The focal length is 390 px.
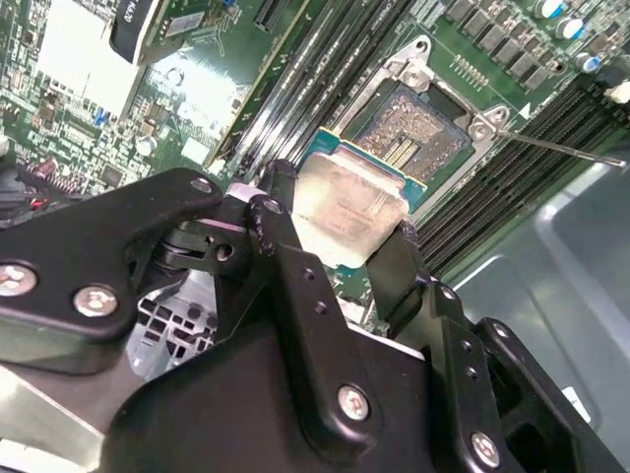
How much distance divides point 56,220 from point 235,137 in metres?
0.14

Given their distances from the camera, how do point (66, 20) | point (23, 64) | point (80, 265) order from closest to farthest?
point (80, 265), point (66, 20), point (23, 64)

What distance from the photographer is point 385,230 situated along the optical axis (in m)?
0.15

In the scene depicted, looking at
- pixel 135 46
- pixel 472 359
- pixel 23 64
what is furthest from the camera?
pixel 23 64

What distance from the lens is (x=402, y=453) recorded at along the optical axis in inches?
2.60

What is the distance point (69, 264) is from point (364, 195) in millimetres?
100

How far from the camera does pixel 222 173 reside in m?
0.23

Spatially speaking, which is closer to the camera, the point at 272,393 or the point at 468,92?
the point at 272,393

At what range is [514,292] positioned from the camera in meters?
0.22

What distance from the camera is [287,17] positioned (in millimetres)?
182

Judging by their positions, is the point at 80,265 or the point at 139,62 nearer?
the point at 80,265

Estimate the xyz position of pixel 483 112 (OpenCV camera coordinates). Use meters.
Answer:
(0.089, -0.063, 0.202)

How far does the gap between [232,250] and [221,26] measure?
5.33 inches

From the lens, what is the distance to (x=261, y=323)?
0.257 feet

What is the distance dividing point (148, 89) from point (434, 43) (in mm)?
148

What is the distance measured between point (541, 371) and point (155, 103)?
21.0 cm

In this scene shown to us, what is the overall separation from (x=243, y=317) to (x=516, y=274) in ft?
0.62

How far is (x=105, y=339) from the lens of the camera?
56 millimetres

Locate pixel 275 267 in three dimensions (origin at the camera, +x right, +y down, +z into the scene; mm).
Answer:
(-8, 7, 85)

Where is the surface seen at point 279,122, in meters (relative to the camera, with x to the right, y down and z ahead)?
(-0.018, -0.060, 0.210)

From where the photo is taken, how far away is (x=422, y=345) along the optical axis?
9.9 cm

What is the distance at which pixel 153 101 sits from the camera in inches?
8.25

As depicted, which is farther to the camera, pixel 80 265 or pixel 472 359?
pixel 472 359
